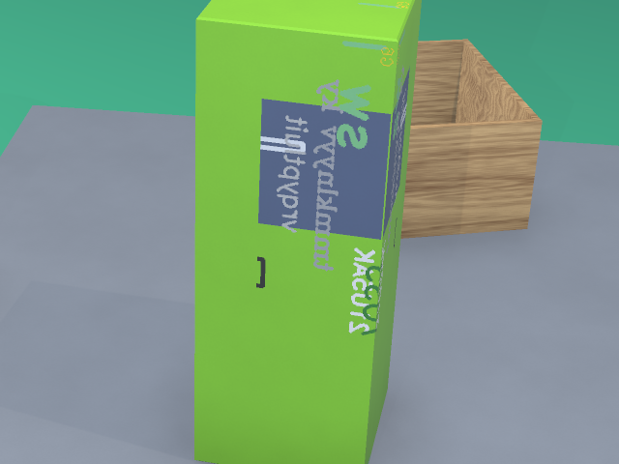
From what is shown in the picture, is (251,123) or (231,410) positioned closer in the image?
(251,123)

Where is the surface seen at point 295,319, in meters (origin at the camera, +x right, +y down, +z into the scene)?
(-0.005, 0.034, 0.531)

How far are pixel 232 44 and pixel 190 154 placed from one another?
0.358 metres

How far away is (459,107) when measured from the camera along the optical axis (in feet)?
2.806

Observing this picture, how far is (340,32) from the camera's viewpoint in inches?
18.61

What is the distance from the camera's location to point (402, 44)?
19.12 inches

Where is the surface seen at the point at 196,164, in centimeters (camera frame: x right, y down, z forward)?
(-4.2, -2.5, 50.7)

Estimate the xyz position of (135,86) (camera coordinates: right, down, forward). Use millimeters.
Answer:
(-119, -99, 927)

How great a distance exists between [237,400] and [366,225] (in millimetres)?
101

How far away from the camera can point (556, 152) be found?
862mm

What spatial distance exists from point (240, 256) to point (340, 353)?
56mm

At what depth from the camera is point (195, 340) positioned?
0.546 metres

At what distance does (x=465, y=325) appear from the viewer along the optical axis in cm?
67.9

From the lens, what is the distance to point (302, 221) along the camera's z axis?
0.510m

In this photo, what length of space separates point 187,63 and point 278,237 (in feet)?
1.557

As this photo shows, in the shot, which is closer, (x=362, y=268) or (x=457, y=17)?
(x=362, y=268)

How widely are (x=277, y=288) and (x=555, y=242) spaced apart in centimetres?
27.7

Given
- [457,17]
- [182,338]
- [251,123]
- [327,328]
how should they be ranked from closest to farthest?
[251,123] < [327,328] < [182,338] < [457,17]

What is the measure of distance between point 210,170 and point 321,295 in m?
0.065

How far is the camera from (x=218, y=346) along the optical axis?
0.545 m

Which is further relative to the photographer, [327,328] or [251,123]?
[327,328]

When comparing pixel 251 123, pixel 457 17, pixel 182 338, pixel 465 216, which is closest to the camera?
pixel 251 123

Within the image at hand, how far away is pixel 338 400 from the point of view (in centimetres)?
54.6
